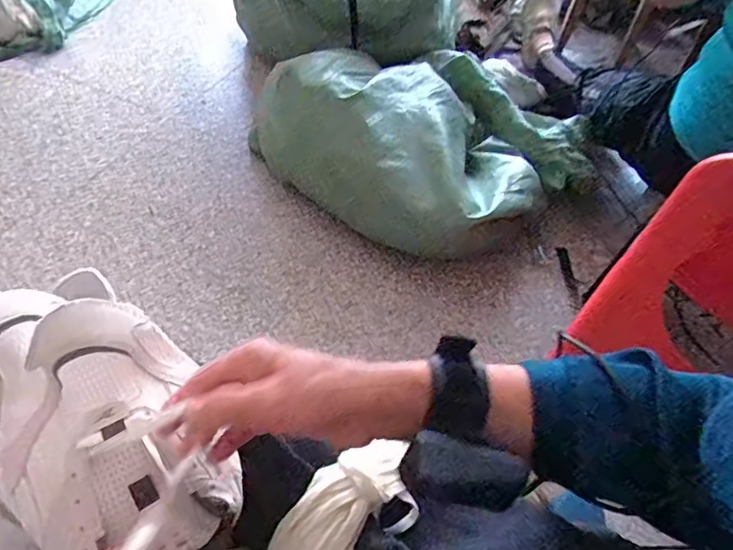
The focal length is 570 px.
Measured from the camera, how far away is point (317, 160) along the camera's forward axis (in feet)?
3.998

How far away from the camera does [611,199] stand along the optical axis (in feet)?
4.030

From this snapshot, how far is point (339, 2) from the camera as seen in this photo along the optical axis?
129.0 cm

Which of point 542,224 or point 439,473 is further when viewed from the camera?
point 542,224

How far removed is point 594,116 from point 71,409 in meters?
1.243

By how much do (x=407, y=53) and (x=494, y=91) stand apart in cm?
23.1

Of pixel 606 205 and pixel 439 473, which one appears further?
pixel 606 205

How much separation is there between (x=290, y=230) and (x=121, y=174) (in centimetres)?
43.8

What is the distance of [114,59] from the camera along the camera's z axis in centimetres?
160.2

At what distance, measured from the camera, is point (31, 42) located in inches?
61.38

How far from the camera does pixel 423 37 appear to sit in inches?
52.58

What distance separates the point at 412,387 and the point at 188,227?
1005mm

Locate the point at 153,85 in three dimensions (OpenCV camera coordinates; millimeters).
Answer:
(-595, -527, 1551)

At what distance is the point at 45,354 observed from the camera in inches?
15.00

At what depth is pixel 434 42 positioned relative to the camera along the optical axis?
4.518 feet

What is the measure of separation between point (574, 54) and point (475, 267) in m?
1.193

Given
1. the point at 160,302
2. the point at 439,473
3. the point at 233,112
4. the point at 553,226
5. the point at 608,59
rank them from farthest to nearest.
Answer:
the point at 608,59, the point at 233,112, the point at 553,226, the point at 160,302, the point at 439,473

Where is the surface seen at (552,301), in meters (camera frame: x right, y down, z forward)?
(0.375, 0.053, 1.168)

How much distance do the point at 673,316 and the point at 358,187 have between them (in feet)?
2.133

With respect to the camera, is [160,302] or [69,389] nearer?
[69,389]

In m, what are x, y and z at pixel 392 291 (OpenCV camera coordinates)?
(0.053, 0.033, 1.154)

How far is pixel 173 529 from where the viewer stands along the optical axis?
14.91 inches

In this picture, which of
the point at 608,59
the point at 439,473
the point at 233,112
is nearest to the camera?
the point at 439,473
